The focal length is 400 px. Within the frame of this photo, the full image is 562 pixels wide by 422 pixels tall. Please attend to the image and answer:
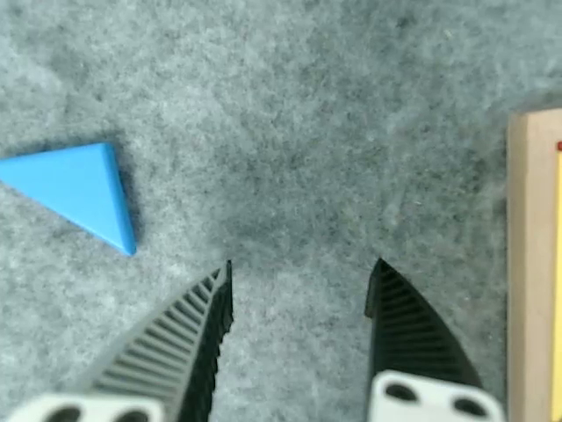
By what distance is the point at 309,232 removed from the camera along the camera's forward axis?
0.122 m

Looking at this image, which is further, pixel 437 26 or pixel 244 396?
pixel 244 396

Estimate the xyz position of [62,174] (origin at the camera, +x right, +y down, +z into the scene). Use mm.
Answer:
(-60, -11, 111)

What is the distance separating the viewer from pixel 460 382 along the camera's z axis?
0.077 metres

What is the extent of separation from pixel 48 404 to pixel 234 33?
9.5 centimetres

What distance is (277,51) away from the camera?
11.0 centimetres

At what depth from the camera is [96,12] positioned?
0.352 feet

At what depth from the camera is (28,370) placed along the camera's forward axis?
13.1cm

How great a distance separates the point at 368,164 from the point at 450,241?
0.117 ft

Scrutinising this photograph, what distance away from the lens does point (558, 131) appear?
11.1 cm

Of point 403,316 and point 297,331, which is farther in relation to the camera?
point 297,331

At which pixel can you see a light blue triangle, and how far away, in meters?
(79,190), 0.112 meters

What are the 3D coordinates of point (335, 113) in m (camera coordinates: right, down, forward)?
(0.016, -0.028, 0.114)

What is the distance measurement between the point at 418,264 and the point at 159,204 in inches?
3.23

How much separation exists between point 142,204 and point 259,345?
0.192 feet

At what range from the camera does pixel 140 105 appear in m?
0.113

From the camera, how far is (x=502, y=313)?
13.0cm
